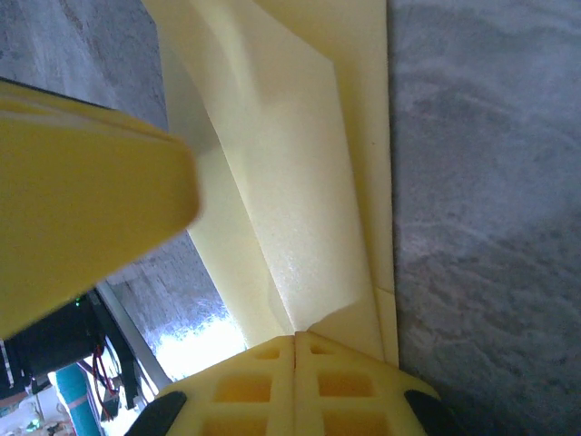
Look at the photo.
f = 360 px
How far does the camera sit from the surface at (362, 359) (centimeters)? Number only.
7.5
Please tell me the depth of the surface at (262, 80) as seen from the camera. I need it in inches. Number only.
2.9
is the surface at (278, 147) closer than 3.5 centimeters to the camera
No
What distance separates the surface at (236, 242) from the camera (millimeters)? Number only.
105
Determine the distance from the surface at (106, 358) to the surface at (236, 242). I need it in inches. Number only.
12.6
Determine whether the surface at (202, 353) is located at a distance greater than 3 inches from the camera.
Yes
